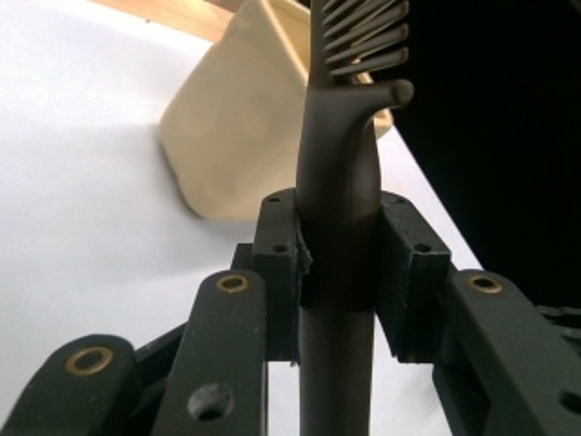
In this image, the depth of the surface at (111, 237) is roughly 0.199 metres.
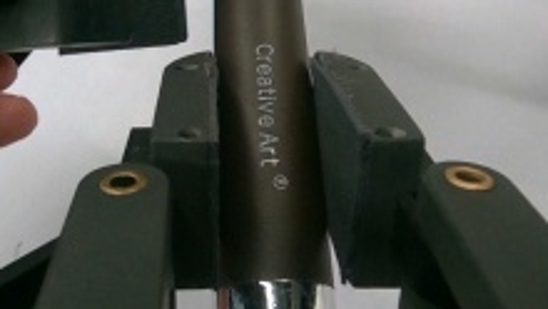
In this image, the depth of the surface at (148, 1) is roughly 0.154 metres.
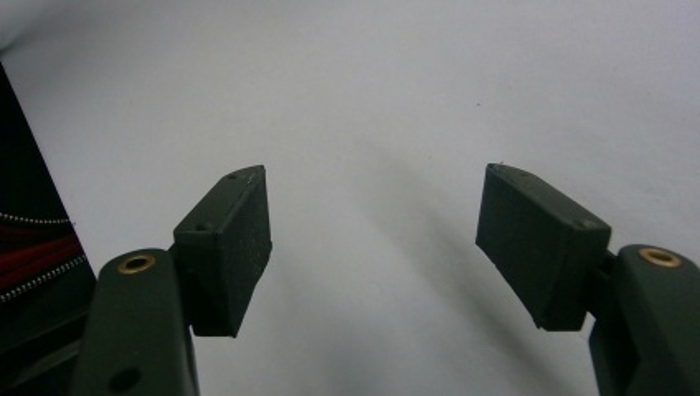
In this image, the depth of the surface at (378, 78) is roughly 0.176 metres.
